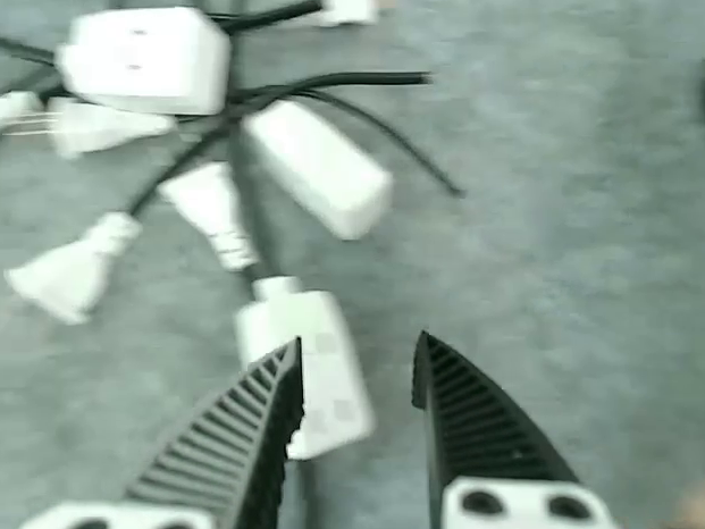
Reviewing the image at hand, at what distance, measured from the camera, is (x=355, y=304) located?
176 mm

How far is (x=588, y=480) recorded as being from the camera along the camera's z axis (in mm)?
184

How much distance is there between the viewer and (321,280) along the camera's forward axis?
175 millimetres

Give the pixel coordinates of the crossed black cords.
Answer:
(324, 82)

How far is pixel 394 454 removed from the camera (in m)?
0.175

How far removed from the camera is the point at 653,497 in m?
0.186

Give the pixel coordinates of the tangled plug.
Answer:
(73,279)
